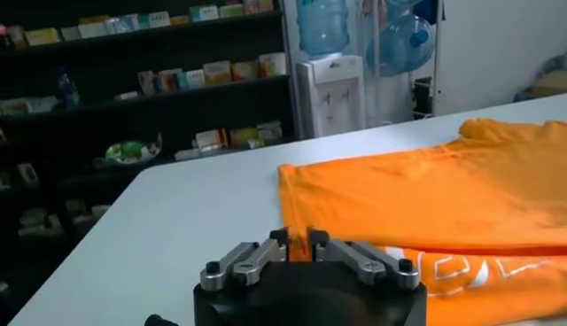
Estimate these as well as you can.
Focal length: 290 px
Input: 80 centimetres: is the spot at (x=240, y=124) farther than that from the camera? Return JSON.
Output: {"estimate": true}
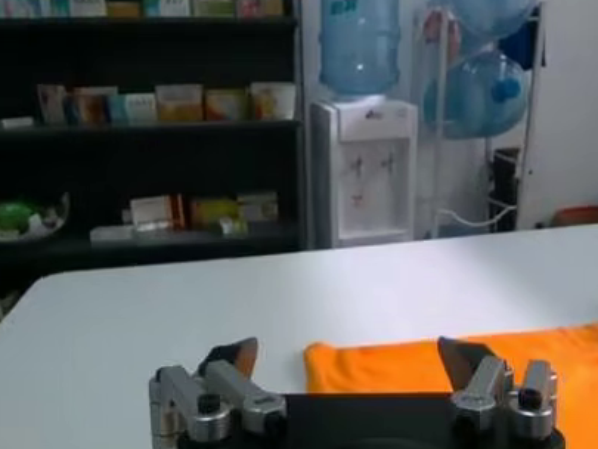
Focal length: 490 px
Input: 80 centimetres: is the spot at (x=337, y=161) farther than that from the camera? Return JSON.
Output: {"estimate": true}
